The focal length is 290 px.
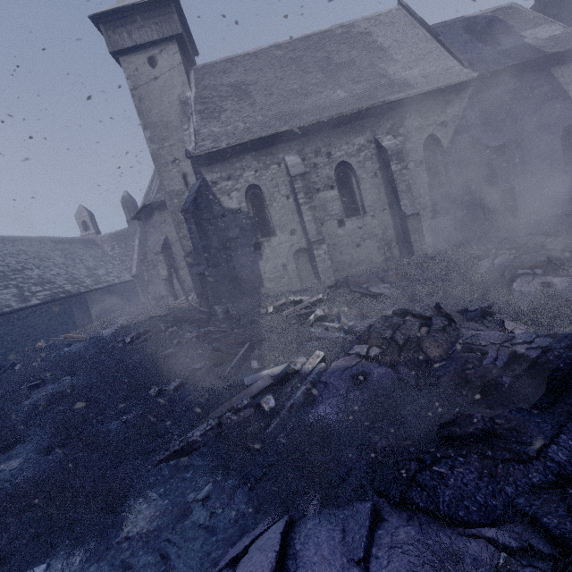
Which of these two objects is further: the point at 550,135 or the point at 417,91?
the point at 550,135

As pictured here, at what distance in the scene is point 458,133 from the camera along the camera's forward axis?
1335cm

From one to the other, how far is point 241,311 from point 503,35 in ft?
62.6

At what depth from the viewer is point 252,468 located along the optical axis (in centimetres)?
304

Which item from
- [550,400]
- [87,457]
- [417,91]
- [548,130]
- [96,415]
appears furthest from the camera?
[548,130]

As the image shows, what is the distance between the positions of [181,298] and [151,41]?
13.8 m

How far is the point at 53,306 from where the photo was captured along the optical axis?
18.8 meters

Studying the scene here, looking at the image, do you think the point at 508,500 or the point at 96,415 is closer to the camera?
the point at 508,500

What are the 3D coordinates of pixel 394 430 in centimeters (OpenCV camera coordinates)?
(118, 156, 310)

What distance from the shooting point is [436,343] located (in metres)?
4.21

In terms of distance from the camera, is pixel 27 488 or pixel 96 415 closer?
pixel 27 488

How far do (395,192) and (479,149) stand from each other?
432 cm

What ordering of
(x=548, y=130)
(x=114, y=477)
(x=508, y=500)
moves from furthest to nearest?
(x=548, y=130)
(x=114, y=477)
(x=508, y=500)

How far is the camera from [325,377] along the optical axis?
410 centimetres

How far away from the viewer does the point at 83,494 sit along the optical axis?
10.5ft

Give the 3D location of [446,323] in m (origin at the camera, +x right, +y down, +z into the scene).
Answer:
(2.44, 0.56, 4.35)

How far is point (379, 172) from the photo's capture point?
13.5 m

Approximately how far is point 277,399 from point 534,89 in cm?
1866

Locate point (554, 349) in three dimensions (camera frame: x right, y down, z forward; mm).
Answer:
(2797, 666, 2979)

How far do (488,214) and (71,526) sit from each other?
17.0 metres

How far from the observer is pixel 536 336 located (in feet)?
11.4

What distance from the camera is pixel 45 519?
10.6 feet

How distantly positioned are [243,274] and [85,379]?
299 inches
